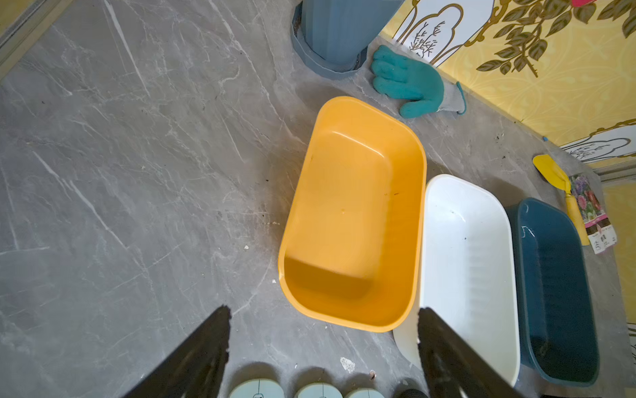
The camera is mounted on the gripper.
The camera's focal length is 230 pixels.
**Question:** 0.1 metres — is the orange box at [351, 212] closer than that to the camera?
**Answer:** no

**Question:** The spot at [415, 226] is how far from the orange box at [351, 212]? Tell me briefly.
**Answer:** 0.084 metres or so.

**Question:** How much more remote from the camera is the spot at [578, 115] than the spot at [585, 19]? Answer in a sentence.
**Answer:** Depth difference is 0.148 metres.

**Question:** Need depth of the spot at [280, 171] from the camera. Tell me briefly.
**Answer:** Estimated at 0.303 metres.

